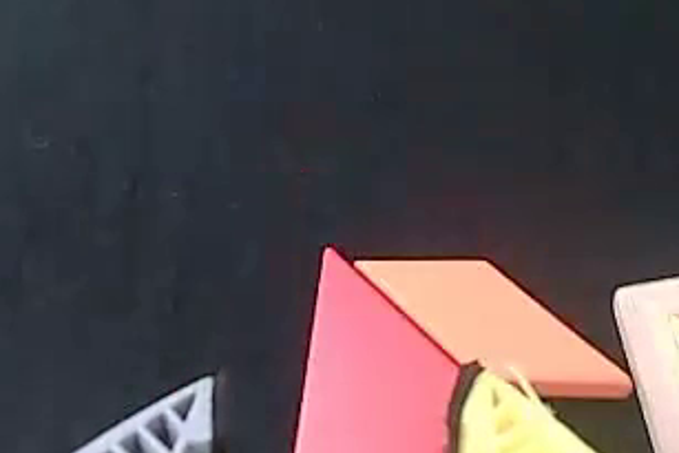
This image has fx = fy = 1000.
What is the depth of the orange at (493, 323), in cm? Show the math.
Real size ≈ 2.3 cm
Edge pixels: (464, 361), (521, 290)
Size in pixels = √((521 − 464)² + (361 − 290)²) = 91 px
Distance = focal length × real size ÷ size in pixels = 1000 × 2.3 ÷ 91 = 25.3 cm
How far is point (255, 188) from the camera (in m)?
0.286
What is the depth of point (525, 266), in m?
0.256
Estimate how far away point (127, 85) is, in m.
0.318
